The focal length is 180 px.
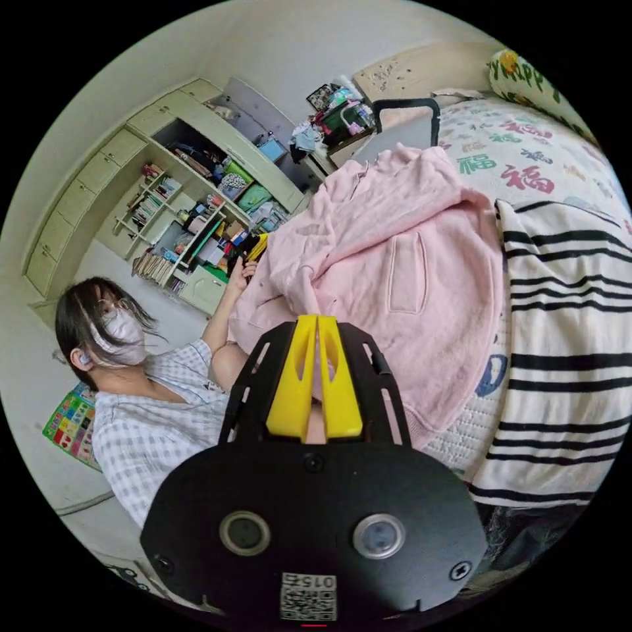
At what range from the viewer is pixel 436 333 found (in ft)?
0.530

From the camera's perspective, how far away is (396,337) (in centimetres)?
18.0

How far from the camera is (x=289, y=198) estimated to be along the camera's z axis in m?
2.234

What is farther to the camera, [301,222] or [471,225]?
[301,222]

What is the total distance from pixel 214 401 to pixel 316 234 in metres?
0.460

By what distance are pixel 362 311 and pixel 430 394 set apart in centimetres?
12.6

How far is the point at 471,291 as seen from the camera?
0.160 meters

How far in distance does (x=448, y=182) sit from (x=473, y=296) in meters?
0.254

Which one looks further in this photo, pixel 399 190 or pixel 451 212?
pixel 399 190

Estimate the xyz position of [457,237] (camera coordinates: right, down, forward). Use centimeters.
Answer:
(19.3, -10.9, 19.5)

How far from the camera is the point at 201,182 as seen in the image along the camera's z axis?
5.110 ft

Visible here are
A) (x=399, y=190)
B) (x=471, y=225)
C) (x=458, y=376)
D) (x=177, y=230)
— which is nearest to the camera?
(x=458, y=376)

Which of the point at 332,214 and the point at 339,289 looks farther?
the point at 332,214

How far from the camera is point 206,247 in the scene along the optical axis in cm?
202.2

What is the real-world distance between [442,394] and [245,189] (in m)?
2.709

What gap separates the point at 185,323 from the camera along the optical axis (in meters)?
2.223

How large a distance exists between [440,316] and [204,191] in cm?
265.9

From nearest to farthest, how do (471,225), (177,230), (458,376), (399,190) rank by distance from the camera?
(458,376) → (471,225) → (399,190) → (177,230)

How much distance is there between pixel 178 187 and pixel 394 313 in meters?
2.900

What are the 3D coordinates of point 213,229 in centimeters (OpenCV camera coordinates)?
(-123.1, -104.9, 185.1)

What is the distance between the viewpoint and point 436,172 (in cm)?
25.6

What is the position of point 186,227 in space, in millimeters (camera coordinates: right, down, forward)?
(-1560, -1078, 1728)

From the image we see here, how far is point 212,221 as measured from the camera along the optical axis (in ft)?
6.108
